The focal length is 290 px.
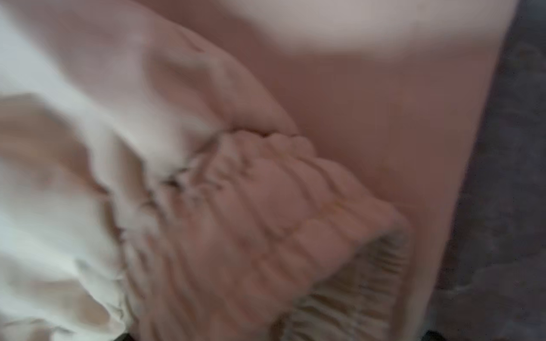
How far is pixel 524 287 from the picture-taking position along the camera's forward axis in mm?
88

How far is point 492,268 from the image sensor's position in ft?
0.297

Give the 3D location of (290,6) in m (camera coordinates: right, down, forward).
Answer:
(0.005, -0.042, 0.082)

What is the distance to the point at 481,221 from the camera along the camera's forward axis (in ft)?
0.297

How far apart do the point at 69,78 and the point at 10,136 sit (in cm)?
2.7

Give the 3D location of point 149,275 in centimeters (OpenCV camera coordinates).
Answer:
(-3.4, 2.7, 7.9)

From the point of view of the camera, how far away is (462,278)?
0.094 meters

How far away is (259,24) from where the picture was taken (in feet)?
0.274

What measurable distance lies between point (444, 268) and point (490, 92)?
0.176ft

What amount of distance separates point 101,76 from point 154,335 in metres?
0.064

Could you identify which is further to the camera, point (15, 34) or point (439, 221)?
point (439, 221)

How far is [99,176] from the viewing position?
0.084m

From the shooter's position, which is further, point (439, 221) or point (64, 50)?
point (439, 221)

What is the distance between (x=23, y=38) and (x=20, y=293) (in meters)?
0.088

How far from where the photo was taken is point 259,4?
83 millimetres

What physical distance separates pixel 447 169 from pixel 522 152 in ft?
0.065

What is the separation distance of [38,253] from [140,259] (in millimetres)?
44

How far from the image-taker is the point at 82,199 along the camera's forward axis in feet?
0.280

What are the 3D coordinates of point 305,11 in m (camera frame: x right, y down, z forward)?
(0.009, -0.040, 0.081)

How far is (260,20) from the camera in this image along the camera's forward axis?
83mm
